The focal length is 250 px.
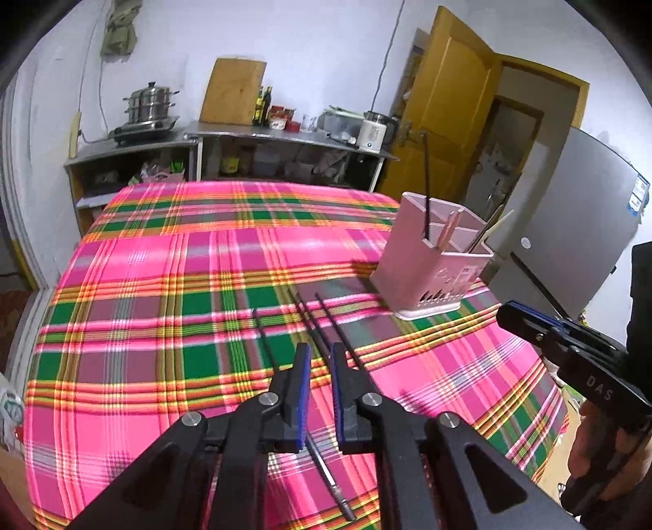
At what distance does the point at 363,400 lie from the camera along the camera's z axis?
7.7cm

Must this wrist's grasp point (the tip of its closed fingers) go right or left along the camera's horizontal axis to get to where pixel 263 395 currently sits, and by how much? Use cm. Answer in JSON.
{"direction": "left", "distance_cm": 2.1}

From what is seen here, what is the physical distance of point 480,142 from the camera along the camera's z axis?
101.30 inches

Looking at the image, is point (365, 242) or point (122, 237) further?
point (365, 242)

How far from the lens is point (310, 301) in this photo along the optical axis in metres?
0.310

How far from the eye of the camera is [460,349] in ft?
1.005

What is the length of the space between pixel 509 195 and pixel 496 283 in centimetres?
209.2

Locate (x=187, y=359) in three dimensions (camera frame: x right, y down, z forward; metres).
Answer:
(-0.132, 0.072, 0.210)

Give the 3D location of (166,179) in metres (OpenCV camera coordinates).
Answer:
(-0.747, -0.507, 0.948)

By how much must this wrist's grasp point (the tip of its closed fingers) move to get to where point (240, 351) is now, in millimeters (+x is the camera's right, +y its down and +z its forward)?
(-83, 31, 104)

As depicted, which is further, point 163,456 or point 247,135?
point 247,135

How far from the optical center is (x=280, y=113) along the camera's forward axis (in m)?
1.274

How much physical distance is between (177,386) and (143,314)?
9.9 cm

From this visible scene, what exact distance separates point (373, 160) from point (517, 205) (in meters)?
2.120

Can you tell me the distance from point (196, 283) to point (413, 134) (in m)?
1.622

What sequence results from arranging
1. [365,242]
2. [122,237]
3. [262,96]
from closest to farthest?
[122,237], [365,242], [262,96]

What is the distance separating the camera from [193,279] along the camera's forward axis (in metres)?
0.286

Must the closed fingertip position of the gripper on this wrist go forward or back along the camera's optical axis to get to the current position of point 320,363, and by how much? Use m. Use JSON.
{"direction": "forward", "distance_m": 0.118}

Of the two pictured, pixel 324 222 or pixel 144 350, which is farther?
pixel 324 222

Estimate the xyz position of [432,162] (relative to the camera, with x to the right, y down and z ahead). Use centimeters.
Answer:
(79.8, -90.4, 155.5)

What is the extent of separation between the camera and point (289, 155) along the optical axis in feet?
4.817

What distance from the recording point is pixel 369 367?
0.845 feet

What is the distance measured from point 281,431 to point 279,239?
35.0cm

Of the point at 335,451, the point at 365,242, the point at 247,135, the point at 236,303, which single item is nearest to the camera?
the point at 335,451

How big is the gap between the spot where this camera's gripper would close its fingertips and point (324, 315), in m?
0.168

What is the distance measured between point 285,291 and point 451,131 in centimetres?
186.5

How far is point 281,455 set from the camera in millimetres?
170
